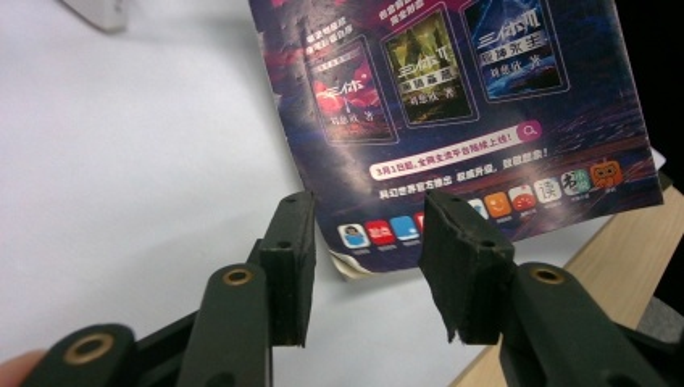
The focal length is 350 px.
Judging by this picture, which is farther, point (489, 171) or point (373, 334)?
point (489, 171)

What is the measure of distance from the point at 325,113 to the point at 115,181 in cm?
10.5

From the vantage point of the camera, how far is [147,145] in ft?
0.562

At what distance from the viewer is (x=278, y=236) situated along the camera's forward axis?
0.260 ft

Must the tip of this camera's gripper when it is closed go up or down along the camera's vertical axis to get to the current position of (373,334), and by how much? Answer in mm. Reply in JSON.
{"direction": "down", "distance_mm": 53}

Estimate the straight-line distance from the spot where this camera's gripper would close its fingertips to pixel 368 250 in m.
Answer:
0.061

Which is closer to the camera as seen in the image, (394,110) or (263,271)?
(263,271)

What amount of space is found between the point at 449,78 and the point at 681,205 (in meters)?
0.361

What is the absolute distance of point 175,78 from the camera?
0.679 feet

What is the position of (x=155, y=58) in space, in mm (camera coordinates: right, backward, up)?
(-113, -212, 83)

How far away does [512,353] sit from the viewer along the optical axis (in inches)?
2.67

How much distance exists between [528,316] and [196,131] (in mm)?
177

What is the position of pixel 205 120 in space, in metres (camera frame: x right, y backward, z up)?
(-0.075, -0.194, 0.041)

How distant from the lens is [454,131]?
0.577 feet

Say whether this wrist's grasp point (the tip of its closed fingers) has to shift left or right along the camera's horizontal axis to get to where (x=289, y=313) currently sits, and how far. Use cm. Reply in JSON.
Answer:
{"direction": "left", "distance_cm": 2.1}

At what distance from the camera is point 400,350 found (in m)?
0.149

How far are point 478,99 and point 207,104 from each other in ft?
0.487

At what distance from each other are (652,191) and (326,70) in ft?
0.571

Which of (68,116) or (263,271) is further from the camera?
(68,116)

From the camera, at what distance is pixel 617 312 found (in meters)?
0.231

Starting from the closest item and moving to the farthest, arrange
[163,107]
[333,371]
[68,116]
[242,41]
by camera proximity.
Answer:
[333,371] < [68,116] < [163,107] < [242,41]

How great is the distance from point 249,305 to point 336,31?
0.163 meters

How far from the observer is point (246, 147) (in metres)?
0.191

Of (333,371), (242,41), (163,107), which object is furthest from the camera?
(242,41)

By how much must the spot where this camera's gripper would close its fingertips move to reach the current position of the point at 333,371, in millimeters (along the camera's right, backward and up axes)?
(-13, -21, -61)

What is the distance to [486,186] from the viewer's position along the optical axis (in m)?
0.177

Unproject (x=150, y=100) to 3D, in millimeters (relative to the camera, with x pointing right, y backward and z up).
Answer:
(-104, -190, 51)
